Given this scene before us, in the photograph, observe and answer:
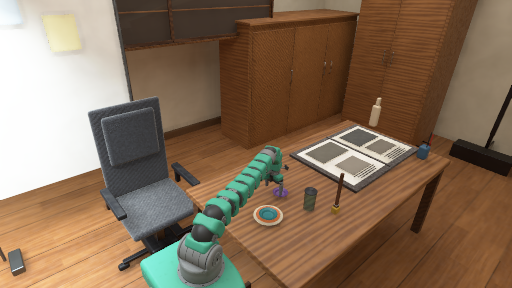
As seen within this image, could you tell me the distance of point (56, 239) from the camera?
8.361 ft

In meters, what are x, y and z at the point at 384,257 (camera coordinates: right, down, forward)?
(1.035, 0.914, 2.480)

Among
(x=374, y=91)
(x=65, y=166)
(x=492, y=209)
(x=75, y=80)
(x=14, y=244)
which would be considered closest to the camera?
(x=75, y=80)

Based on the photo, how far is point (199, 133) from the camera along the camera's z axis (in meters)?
4.30

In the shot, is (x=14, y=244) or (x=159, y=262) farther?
(x=14, y=244)

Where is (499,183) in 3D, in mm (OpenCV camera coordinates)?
(2718, 441, 3436)

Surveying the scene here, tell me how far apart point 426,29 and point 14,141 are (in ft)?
13.15

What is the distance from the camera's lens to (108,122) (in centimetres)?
201.0

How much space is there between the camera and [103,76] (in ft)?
7.40

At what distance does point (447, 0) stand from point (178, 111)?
336.2 cm

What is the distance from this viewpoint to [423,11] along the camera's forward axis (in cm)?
343.5

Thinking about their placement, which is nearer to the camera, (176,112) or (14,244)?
(14,244)

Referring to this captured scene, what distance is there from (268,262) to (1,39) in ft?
6.51

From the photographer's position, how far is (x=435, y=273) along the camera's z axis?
7.738ft

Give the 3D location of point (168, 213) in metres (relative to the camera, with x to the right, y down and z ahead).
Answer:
(-0.619, 0.491, 2.177)

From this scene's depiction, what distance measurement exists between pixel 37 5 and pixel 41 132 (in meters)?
0.82

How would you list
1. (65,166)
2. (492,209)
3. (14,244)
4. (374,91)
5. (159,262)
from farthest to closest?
(374,91)
(492,209)
(14,244)
(65,166)
(159,262)

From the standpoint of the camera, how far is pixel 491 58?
12.196ft

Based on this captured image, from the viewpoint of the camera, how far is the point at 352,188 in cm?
200.9

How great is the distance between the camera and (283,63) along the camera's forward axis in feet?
12.20

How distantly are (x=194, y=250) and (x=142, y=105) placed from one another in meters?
1.33

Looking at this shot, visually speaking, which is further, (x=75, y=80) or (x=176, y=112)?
(x=176, y=112)

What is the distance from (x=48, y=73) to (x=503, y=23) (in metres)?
4.57
